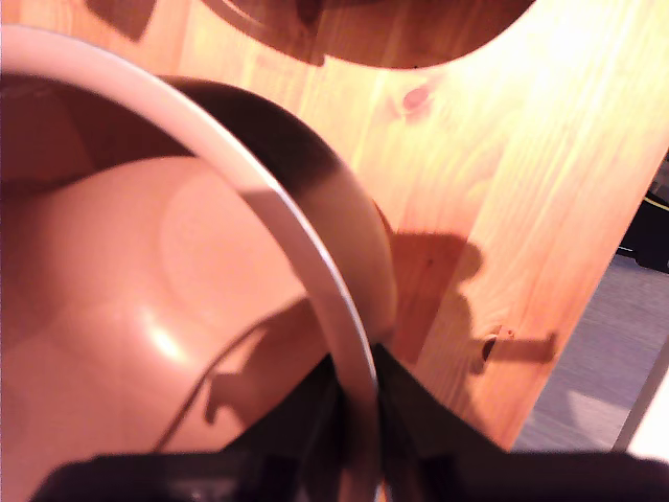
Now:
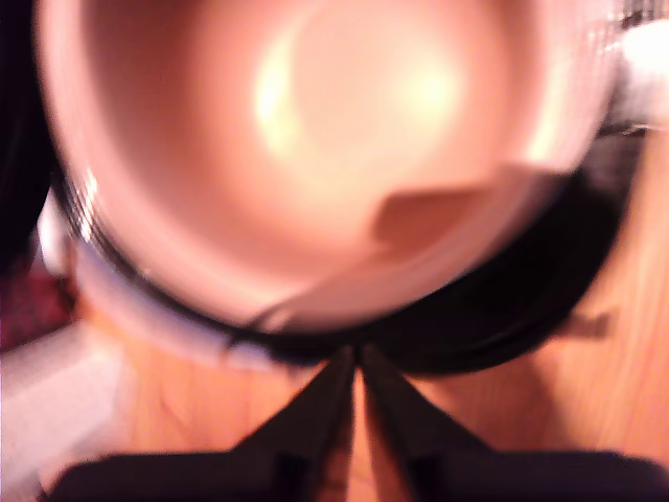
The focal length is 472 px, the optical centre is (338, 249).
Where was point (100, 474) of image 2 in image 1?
on the gripper
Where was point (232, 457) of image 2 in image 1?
on the gripper
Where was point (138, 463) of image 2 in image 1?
on the gripper
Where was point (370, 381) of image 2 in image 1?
on the gripper
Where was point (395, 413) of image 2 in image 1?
on the gripper
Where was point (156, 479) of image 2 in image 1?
on the gripper
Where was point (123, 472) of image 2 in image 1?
on the gripper
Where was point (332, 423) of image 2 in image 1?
on the gripper
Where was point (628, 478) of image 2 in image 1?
on the gripper
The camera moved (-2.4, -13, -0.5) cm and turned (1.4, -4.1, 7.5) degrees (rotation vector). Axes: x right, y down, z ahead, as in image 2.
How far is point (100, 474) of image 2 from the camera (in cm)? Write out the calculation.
Match in image 1: it moves with the camera, so can't triangulate
Depth ≈ 5.7 cm
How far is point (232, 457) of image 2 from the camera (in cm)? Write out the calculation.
Match in image 1: it moves with the camera, so can't triangulate
Depth ≈ 5.9 cm
